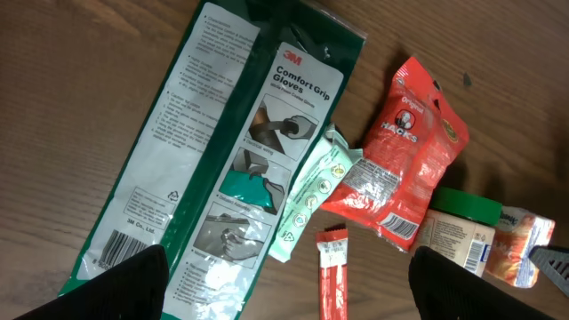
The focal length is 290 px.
Question: The spot at pixel (56, 264): more than 10 cm from the lens or not?
Answer: Yes.

Question: Is the spot at pixel (551, 172) in excess of 80 cm from the lens?
Answer: No.

Question: So which is further, the spot at pixel (454, 181) or the spot at pixel (212, 198)?
Answer: My answer is the spot at pixel (454, 181).

Question: Let me know the depth of the spot at pixel (18, 126). Give it in centimeters.
Answer: That's 21.0 cm.

Question: Say the depth of the spot at pixel (139, 94). Give it in centimeters.
Answer: I'd say 23.1 cm.

Question: Where along the depth axis is the spot at pixel (376, 82), counting from the camera in centimeters?
Answer: Looks like 29.2 cm.

Question: how far is it the spot at pixel (551, 172) to the spot at pixel (212, 198)
Give it in centimeters.
Answer: Around 43.7 cm, point to point.

